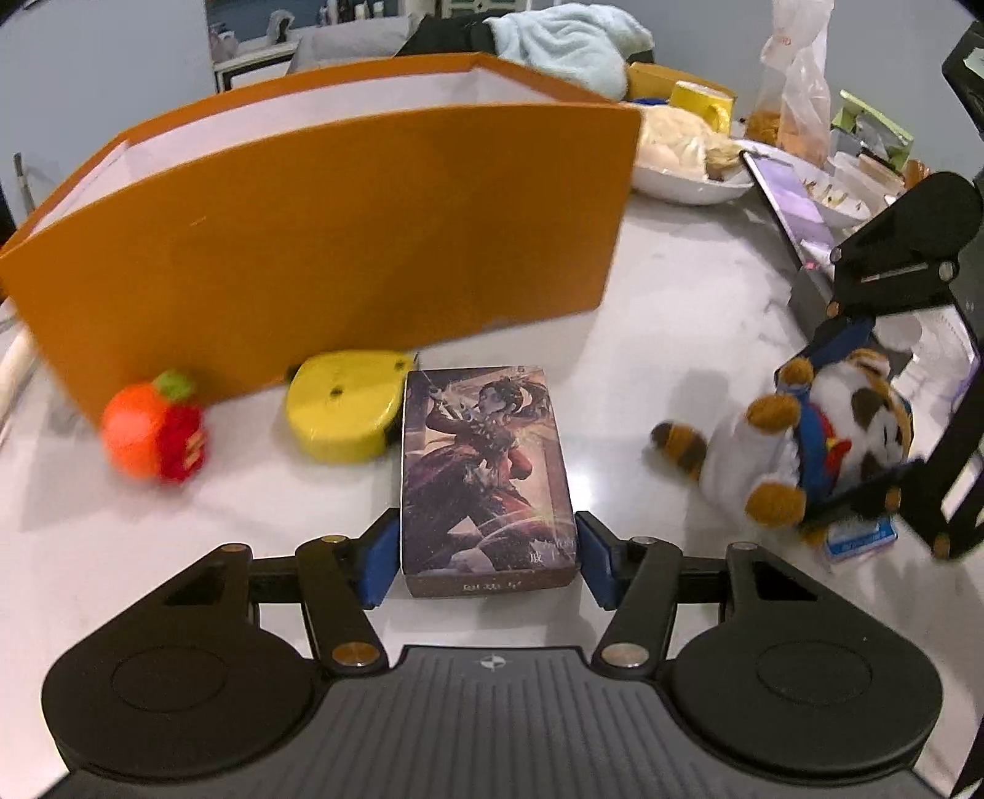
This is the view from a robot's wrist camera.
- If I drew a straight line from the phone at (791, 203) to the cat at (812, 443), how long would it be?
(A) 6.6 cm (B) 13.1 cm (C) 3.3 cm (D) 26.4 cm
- D
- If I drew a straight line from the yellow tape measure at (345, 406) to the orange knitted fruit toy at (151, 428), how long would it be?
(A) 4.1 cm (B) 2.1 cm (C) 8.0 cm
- C
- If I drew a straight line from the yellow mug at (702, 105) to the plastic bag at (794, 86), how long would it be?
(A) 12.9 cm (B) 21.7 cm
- A
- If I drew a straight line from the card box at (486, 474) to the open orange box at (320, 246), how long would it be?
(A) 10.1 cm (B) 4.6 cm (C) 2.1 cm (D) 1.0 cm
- A
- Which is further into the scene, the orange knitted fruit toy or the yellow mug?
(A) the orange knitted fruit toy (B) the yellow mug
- B
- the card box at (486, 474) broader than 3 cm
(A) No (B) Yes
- B
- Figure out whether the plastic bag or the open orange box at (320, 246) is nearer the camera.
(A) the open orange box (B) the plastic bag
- A
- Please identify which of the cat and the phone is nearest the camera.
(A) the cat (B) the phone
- A
